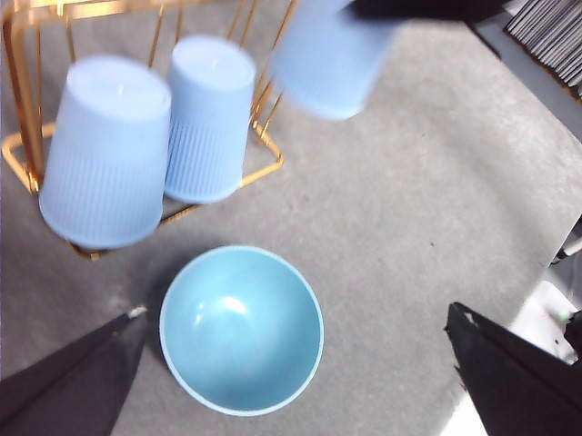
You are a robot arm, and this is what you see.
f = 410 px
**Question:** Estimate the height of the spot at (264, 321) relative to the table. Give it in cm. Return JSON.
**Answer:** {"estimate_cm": 2}

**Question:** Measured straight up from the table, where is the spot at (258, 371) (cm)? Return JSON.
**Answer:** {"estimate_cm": 2}

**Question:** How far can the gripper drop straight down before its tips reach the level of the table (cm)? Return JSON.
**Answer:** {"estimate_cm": 23}

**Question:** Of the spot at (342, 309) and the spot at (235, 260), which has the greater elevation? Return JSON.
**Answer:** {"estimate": "spot at (235, 260)"}

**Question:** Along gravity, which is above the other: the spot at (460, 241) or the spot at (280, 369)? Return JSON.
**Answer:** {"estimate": "spot at (280, 369)"}

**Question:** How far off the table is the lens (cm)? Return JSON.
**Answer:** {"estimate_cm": 34}

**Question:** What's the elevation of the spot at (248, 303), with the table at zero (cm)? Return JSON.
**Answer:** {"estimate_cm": 2}

